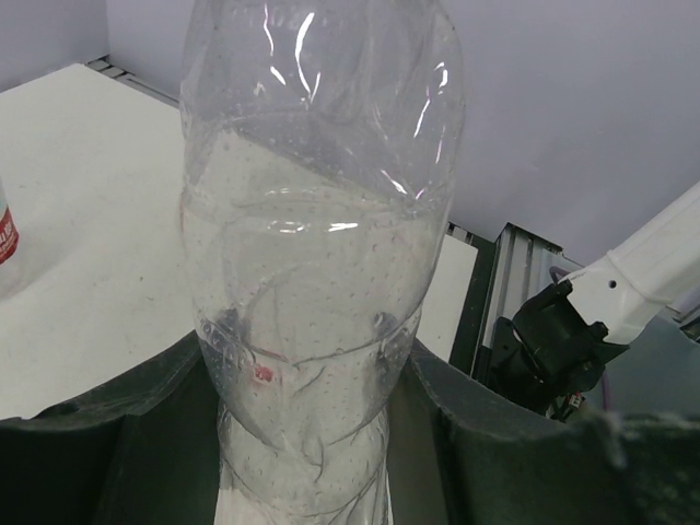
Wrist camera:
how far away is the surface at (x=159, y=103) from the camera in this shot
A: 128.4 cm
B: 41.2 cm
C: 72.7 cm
C: 72.7 cm
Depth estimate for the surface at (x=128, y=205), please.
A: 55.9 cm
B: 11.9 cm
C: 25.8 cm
A: 55.9 cm
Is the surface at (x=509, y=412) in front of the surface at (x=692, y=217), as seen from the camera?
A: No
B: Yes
B: Yes
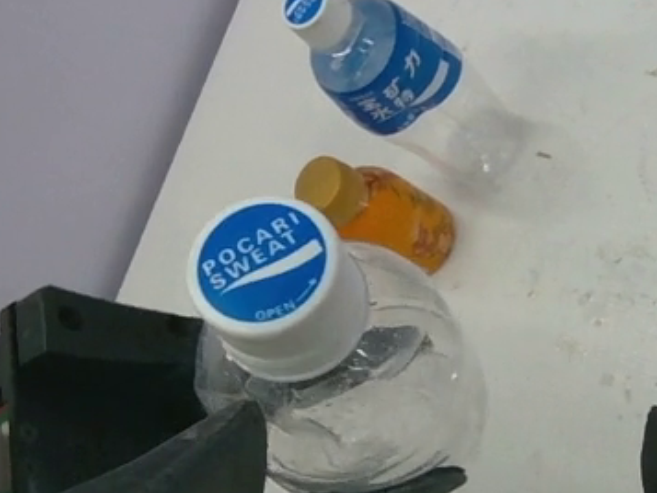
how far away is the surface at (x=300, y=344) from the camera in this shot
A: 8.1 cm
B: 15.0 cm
B: 15.0 cm
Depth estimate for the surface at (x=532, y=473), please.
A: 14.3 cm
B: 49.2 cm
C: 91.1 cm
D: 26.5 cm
B: 49.2 cm
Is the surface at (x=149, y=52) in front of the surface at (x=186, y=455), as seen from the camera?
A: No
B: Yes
A: No
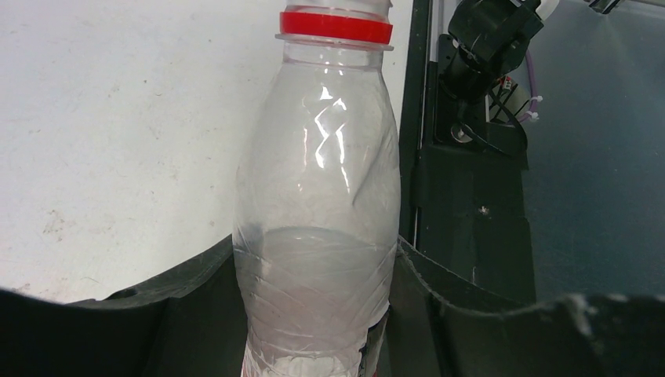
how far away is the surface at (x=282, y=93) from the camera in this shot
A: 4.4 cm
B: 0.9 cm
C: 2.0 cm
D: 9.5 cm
D: 9.5 cm
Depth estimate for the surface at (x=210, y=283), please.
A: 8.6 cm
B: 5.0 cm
A: 8.6 cm
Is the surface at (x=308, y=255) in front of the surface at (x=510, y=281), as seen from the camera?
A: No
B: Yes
B: Yes
